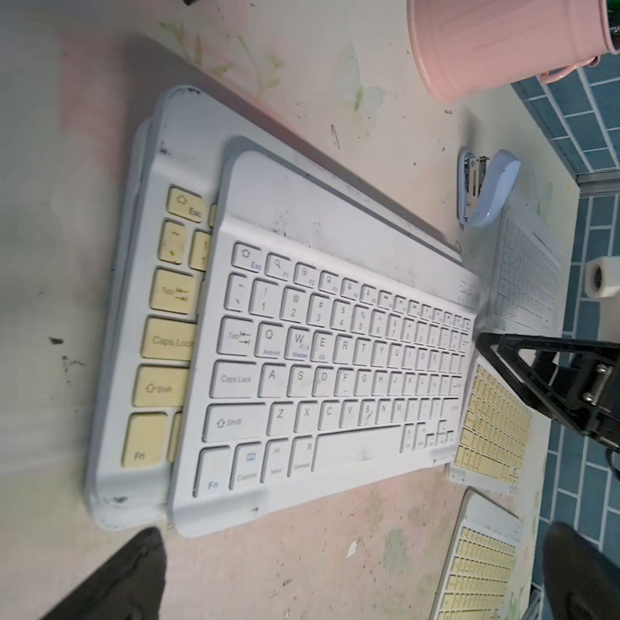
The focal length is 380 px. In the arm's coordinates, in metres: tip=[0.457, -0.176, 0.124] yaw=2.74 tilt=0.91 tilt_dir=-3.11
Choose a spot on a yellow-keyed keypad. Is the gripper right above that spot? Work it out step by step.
Yellow-keyed keypad: at (146, 432)
Going straight down, the gripper lands at: (194, 432)
Gap right in the image: about -0.015 m
Gap up in the image: about 0.005 m
Image right, in the arm's axes = (cos(yaw), sin(yaw)) = (cos(2.74), sin(2.74)) = (-0.920, 0.391)
Image up, in the arm's axes = (-sin(yaw), cos(yaw)) = (-0.391, -0.920)
Move = gap right * image right + gap up * image up = -0.015 * (-0.920, 0.391) + 0.005 * (-0.391, -0.920) = (0.012, -0.010) m
Goal = tip + move = (0.457, -0.176) + (0.012, -0.010) = (0.469, -0.186) m
Length of the move = sqrt(0.012^2 + (-0.010)^2) = 0.016 m
Lined up (within 0.02 m)? 0.016 < 0.02, so yes
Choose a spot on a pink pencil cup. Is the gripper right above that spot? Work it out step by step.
Pink pencil cup: at (505, 5)
Going straight down, the gripper lands at: (194, 432)
Gap right in the image: about 0.178 m
Gap up in the image: about 0.198 m
Image right, in the arm's axes = (cos(yaw), sin(yaw)) = (cos(2.74), sin(2.74)) = (-0.920, 0.391)
Image up, in the arm's axes = (-sin(yaw), cos(yaw)) = (-0.391, -0.920)
Move = gap right * image right + gap up * image up = 0.178 * (-0.920, 0.391) + 0.198 * (-0.391, -0.920) = (-0.241, -0.113) m
Goal = tip + move = (0.457, -0.176) + (-0.241, -0.113) = (0.216, -0.289) m
Length of the move = sqrt((-0.241)^2 + (-0.113)^2) = 0.266 m
Lined up (within 0.02 m)? 0.266 >= 0.02, so no
